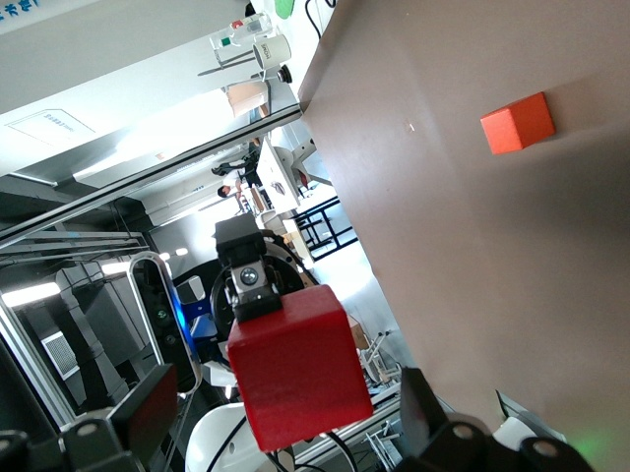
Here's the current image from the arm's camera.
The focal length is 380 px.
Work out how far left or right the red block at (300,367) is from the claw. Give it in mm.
3 millimetres right.
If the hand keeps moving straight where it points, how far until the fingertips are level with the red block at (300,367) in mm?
7 millimetres more.
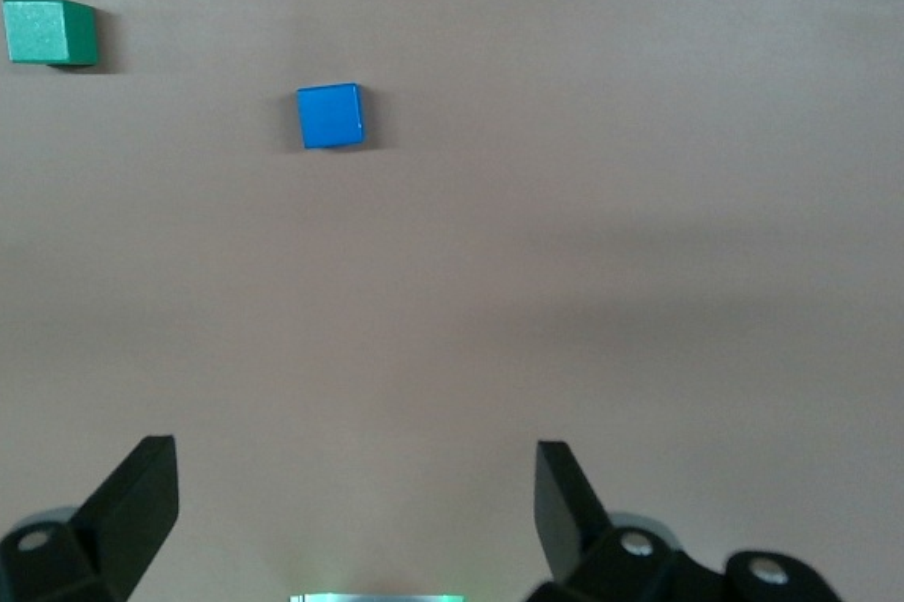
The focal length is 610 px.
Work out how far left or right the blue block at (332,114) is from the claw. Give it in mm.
45 millimetres left.
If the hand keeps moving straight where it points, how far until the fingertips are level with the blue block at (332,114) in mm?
358 millimetres more.
